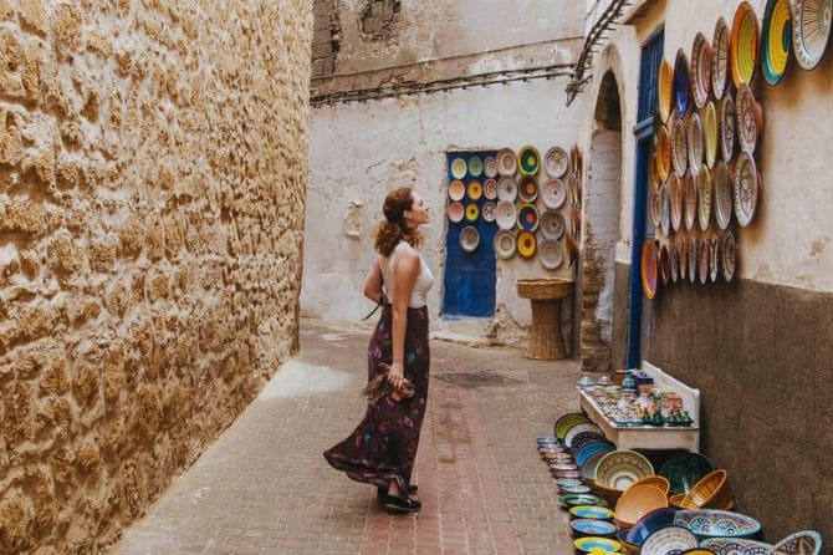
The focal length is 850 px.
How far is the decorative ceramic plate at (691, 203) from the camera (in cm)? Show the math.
Endpoints: (690, 175), (690, 231)
Physical size ≈ 32.1 cm
Size in pixels = 231 − 175 = 56 px
Distance from the camera = focal length × physical size ÷ size in pixels = 850 × 32.1 ÷ 56 = 487.2 cm
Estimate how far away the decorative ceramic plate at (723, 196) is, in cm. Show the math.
Endpoints: (723, 161), (723, 230)
Physical size ≈ 35.9 cm
Size in pixels = 230 − 161 = 69 px
Distance from the camera = focal length × physical size ÷ size in pixels = 850 × 35.9 ÷ 69 = 442.2 cm
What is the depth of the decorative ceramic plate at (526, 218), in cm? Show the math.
Endpoints: (528, 204), (528, 231)
Physical size ≈ 33.7 cm
Size in pixels = 231 − 204 = 27 px
Distance from the camera = focal length × physical size ÷ size in pixels = 850 × 33.7 ÷ 27 = 1060.9 cm
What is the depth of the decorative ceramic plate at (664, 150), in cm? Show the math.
Endpoints: (662, 125), (664, 181)
Physical size ≈ 37.0 cm
Size in pixels = √((664 − 662)² + (181 − 125)²) = 56 px
Distance from the camera = focal length × physical size ÷ size in pixels = 850 × 37.0 ÷ 56 = 561.6 cm
